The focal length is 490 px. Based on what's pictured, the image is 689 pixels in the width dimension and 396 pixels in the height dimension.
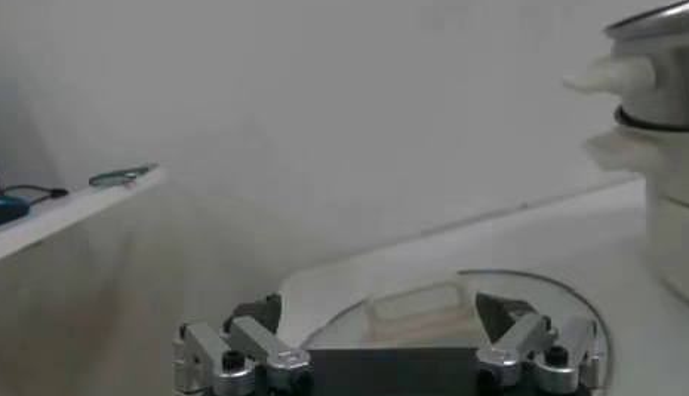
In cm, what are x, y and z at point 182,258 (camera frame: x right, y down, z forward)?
(-25.5, 9.6, 77.7)

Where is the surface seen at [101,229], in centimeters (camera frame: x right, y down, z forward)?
(-38.7, 4.9, 78.2)

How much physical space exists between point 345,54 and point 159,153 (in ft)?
1.04

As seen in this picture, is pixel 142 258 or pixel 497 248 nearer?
pixel 497 248

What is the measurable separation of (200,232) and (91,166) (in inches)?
7.74

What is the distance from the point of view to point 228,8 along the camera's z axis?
668 millimetres

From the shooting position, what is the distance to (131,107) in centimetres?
72.3

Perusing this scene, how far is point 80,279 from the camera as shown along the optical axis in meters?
0.81

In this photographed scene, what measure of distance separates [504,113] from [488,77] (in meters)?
0.05

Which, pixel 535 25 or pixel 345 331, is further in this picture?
pixel 535 25

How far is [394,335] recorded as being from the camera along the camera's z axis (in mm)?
414

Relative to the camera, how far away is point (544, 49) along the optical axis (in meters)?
0.63

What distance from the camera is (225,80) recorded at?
694mm

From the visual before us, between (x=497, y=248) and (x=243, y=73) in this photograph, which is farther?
(x=243, y=73)

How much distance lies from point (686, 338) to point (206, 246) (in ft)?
2.06

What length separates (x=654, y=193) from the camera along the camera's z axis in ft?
1.22

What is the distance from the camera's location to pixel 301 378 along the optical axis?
0.16m
